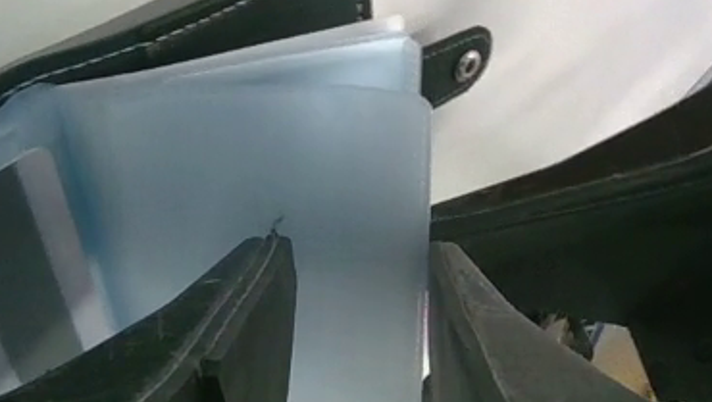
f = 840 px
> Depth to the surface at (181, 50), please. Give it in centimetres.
Around 15.6 cm.
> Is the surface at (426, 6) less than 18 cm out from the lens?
No.
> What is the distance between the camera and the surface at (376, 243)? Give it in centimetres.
Around 15.3 cm.
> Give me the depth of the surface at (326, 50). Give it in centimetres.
Around 13.4 cm.
